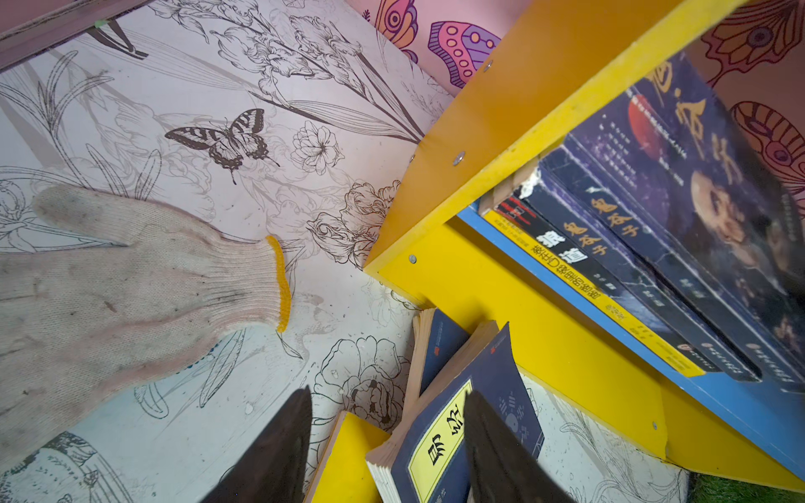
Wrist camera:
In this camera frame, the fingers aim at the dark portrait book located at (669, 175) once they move up.
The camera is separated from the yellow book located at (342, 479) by 0.20m.
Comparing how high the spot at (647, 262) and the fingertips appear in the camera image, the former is higher.
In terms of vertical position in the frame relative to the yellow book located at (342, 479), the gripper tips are further up.
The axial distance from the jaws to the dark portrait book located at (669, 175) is 0.10m.
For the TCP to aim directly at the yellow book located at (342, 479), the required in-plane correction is 0.03m to the left and 0.14m down.
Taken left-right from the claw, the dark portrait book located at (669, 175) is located 0.16m to the right.
